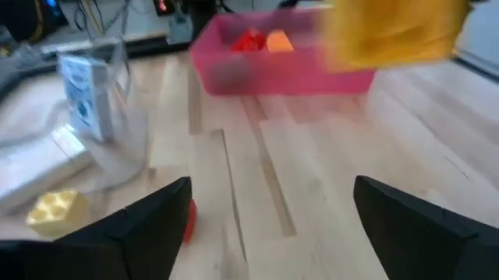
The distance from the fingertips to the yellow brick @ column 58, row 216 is twenty-one centimetres.
